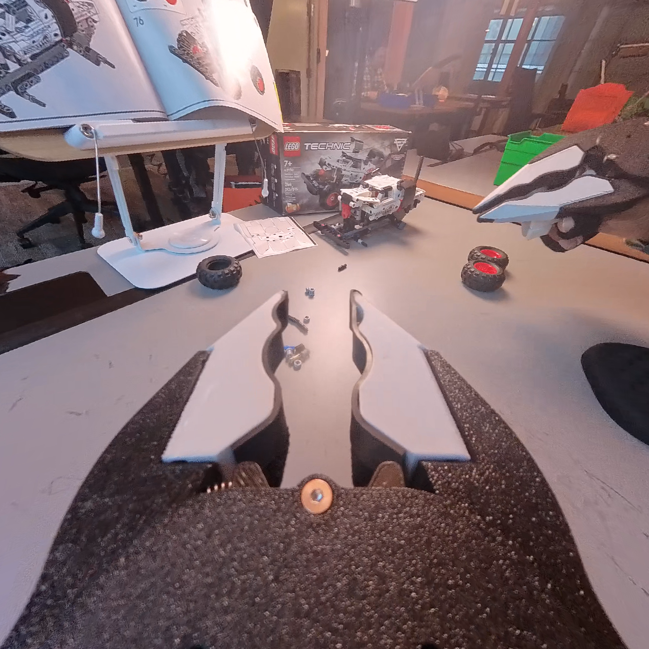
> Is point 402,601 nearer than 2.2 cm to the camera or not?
No
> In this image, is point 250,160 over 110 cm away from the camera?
Yes
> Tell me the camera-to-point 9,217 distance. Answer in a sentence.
The distance from the camera to point 9,217 is 198.8 cm.
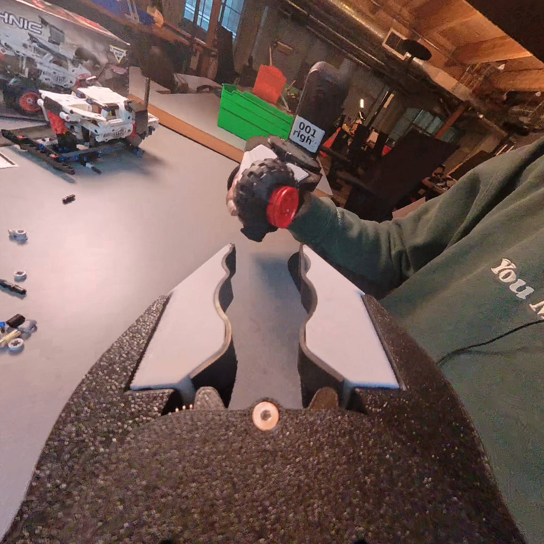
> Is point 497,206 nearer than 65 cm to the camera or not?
Yes
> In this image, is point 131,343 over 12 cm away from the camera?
No
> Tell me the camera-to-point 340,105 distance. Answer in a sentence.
The distance from the camera to point 340,105 is 24.3 cm.
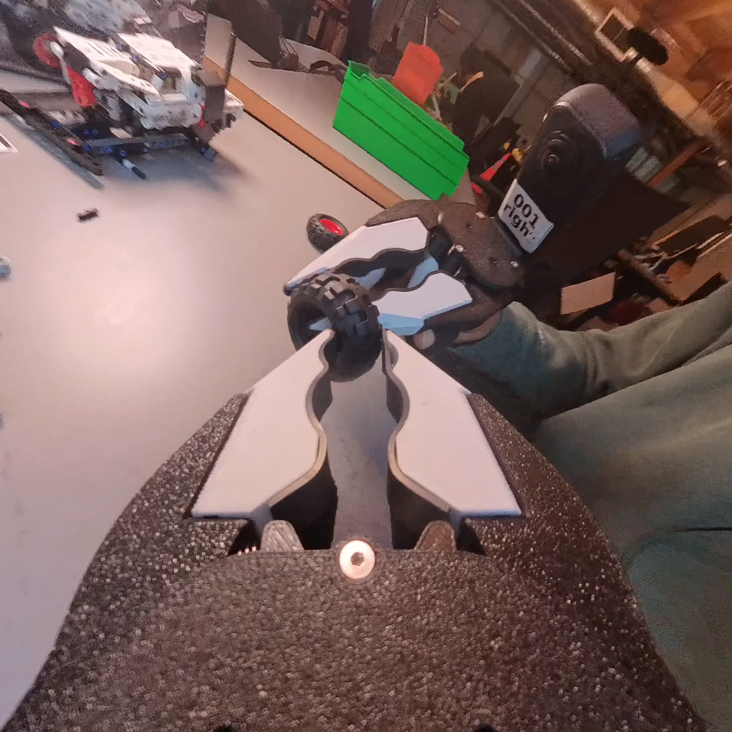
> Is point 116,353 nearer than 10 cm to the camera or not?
No
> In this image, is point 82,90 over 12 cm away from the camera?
Yes
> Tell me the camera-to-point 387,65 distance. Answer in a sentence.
The distance from the camera to point 387,65 is 363.1 cm.
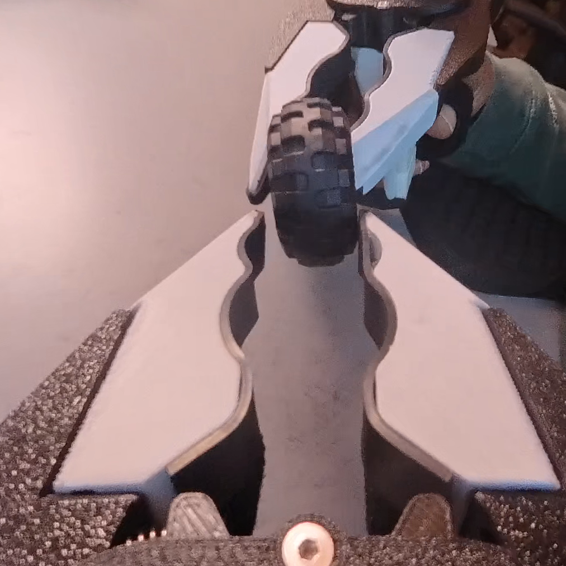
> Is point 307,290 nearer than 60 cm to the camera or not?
Yes
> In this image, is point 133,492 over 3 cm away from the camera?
Yes
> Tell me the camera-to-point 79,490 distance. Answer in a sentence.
The distance from the camera to point 79,490 is 6.6 cm.
